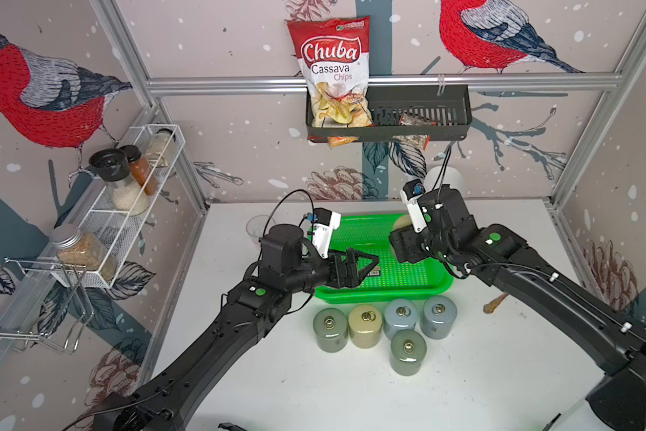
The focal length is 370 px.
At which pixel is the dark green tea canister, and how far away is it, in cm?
(330, 325), 84.8 cm
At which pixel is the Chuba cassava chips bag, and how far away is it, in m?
(340, 97), 0.875 m
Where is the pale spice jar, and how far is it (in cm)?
(159, 150), 85.1 cm
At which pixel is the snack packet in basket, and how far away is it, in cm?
(406, 119), 92.5 cm
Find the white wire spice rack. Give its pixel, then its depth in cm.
(157, 148), 85.4 cm
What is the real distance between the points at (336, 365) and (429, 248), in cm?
41.7
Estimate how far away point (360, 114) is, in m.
0.887
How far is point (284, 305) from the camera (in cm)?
59.9
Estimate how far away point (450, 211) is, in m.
0.564
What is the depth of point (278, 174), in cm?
119.9
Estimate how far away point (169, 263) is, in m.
1.130
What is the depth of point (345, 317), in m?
0.872
